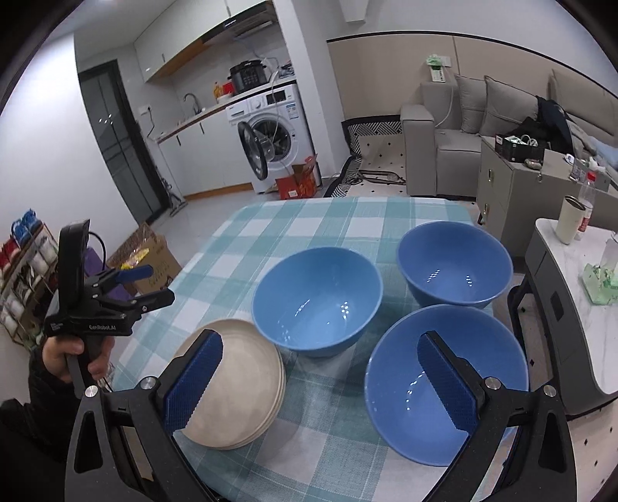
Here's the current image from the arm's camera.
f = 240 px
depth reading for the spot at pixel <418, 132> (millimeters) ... 1050
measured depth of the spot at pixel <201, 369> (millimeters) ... 85
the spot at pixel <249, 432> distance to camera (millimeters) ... 234
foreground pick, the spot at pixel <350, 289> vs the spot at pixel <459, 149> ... spot at pixel <350, 289>
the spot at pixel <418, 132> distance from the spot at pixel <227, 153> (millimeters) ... 1633
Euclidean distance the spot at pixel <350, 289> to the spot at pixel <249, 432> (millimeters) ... 246
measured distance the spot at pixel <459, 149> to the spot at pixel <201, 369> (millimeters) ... 1449
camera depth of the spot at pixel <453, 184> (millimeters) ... 1204
